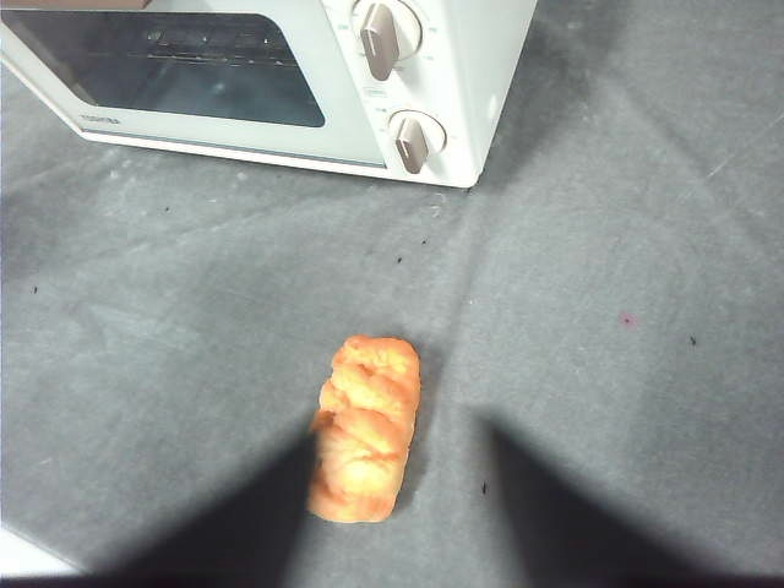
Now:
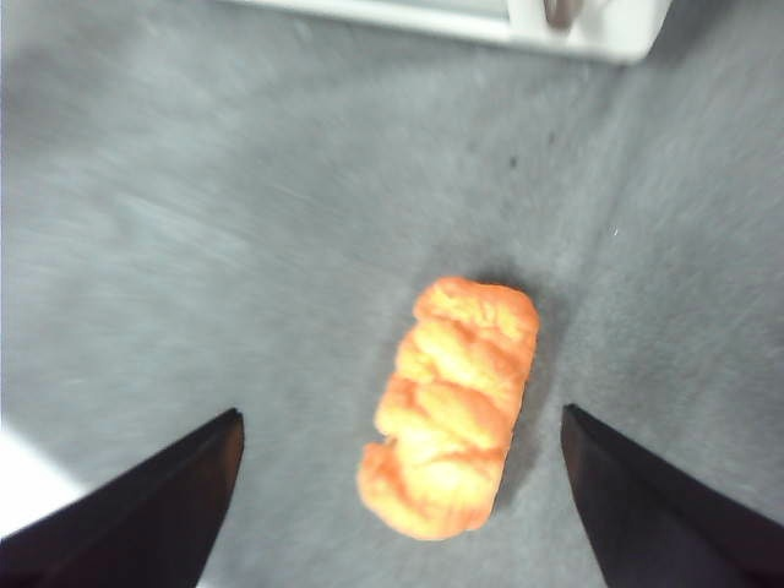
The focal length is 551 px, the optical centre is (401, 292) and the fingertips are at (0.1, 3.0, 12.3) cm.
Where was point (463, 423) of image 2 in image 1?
[368, 432]
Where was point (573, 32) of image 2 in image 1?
[425, 172]
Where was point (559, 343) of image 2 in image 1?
[437, 381]
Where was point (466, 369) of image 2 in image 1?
[368, 395]
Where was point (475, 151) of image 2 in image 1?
[372, 254]
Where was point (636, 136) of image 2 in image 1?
[479, 237]
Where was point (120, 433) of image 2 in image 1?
[92, 498]
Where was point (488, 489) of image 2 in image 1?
[388, 480]
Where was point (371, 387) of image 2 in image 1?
[303, 431]
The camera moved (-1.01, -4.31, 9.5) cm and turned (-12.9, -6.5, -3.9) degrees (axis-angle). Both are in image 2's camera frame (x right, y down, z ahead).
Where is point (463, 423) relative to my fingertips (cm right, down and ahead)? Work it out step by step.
In image 1: (368, 432)
Lens distortion: small
Corrected for the turn = (368, 432) rotated by (12.9, 6.5, 3.9) degrees = (426, 305)
Parallax in y = 305 - 423 = -118 px
Pixels from centre = 305 - 292 = 13 px
Depth = (focal length · move down - pixels from centre · move ahead) / parallax = (551 · (-4.31) - 13 · 9.5) / (-118) = (-2374.81 - 123.5) / (-118) = -2498.31 / (-118) = 21.2 cm
Right of the camera = (x - centre x) · depth / focal length = (463 - 401) · 21.2 / 551 = 2.4 cm
Down from the camera = (y - centre y) · depth / focal length = (423 - 292) · 21.2 / 551 = 5.0 cm
Offset = (right, down, depth) - fingertips = (2.4, 5.0, 21.2) - (0.1, 3.0, 12.3) = (2.3, 2.0, 8.9) cm
Would the fingertips close on that exact spot? no
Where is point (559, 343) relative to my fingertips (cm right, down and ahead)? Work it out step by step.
In image 1: (437, 381)
Lens distortion: small
Corrected for the turn = (437, 381) rotated by (12.9, 6.5, 3.9) degrees = (498, 261)
Parallax in y = 261 - 343 = -82 px
Pixels from centre = 261 - 292 = -31 px
Depth = (focal length · move down - pixels from centre · move ahead) / parallax = (551 · (-4.31) - (-31) · 9.5) / (-82) = (-2374.81 - (-294.5)) / (-82) = -2080.31 / (-82) = 25.4 cm
Right of the camera = (x - centre x) · depth / focal length = (559 - 401) · 25.4 / 551 = 7.3 cm
Down from the camera = (y - centre y) · depth / focal length = (343 - 292) · 25.4 / 551 = 2.4 cm
Offset = (right, down, depth) - fingertips = (7.3, 2.4, 25.4) - (0.1, 3.0, 12.3) = (7.2, -0.6, 13.1) cm
Would the fingertips close on that exact spot? no
